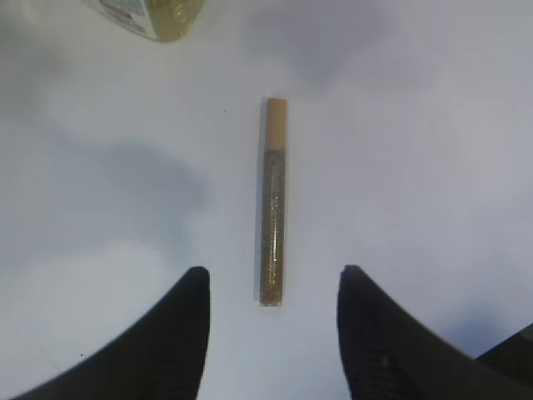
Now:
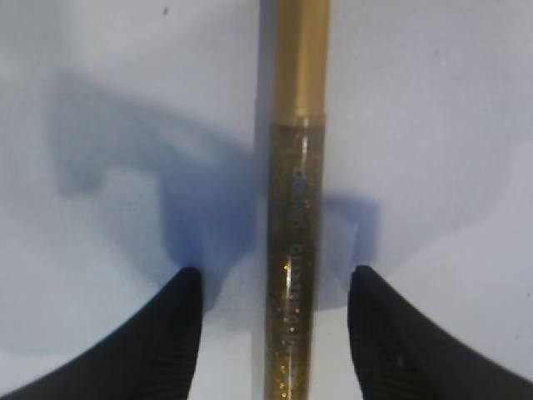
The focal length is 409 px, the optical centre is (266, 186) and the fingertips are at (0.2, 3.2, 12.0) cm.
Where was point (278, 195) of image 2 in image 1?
[267, 178]
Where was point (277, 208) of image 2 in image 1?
[266, 184]
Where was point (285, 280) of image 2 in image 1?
[269, 211]
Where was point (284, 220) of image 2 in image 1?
[269, 189]
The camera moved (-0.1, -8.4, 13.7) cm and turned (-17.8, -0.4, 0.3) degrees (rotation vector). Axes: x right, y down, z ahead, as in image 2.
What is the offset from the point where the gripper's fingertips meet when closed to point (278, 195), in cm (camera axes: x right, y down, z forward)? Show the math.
Same point in image 1: (267, 178)
Lens distortion: small
With the camera's turn undone = (267, 178) rotated by (17.8, 0.4, -0.3) degrees = (270, 46)
Parallax in y = 46 - 195 = -149 px
Pixels from centre = 46 - 186 = -140 px
Depth = (focal length * move down - pixels from centre * move ahead) / parallax = (409 * (-8.4) - (-140) * 13.7) / (-149) = (-3435.6 - (-1918)) / (-149) = -1517.6 / (-149) = 10.2 cm
Right of the camera = (x - centre x) * depth / focal length = (278 - 266) * 10.2 / 409 = 0.3 cm
Down from the camera = (y - centre y) * depth / focal length = (195 - 186) * 10.2 / 409 = 0.2 cm
Offset = (right, down, depth) - fingertips = (0.3, 0.2, 10.2) - (0.2, 3.2, 12.0) = (0.1, -3.0, -1.8) cm
If I closed now, would that point be between the fingertips? no
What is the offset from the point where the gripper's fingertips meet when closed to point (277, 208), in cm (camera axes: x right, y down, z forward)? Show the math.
Same point in image 1: (266, 184)
Lens distortion: small
With the camera's turn undone = (266, 184) rotated by (17.8, 0.4, -0.3) degrees = (269, 52)
Parallax in y = 52 - 208 = -156 px
Pixels from centre = 52 - 186 = -134 px
Depth = (focal length * move down - pixels from centre * move ahead) / parallax = (409 * (-8.4) - (-134) * 13.7) / (-156) = (-3435.6 - (-1835.8)) / (-156) = -1599.8 / (-156) = 10.3 cm
Right of the camera = (x - centre x) * depth / focal length = (277 - 266) * 10.3 / 409 = 0.3 cm
Down from the camera = (y - centre y) * depth / focal length = (208 - 186) * 10.3 / 409 = 0.6 cm
Offset = (right, down, depth) - fingertips = (0.3, 0.6, 10.3) - (0.2, 3.2, 12.0) = (0.1, -2.6, -1.7) cm
If I closed now, would that point be between the fingertips? no
